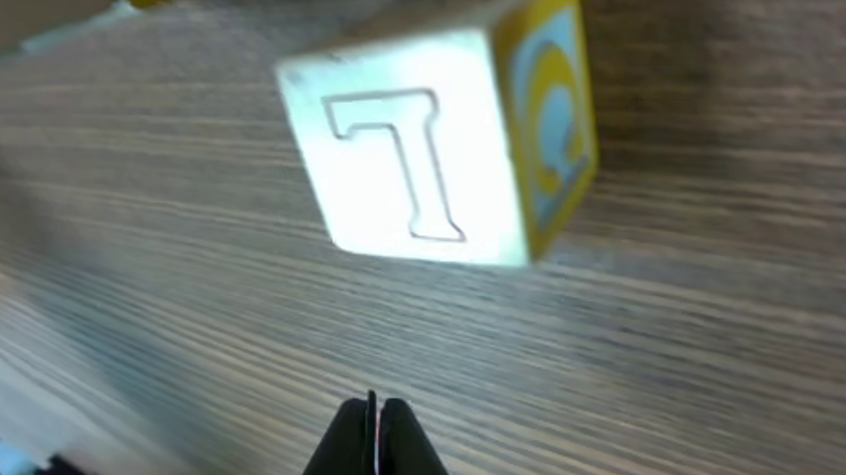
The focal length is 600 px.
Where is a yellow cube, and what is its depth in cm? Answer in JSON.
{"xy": [441, 101], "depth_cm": 6.4}
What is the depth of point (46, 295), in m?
0.26
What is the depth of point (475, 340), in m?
0.13
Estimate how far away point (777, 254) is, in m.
0.08
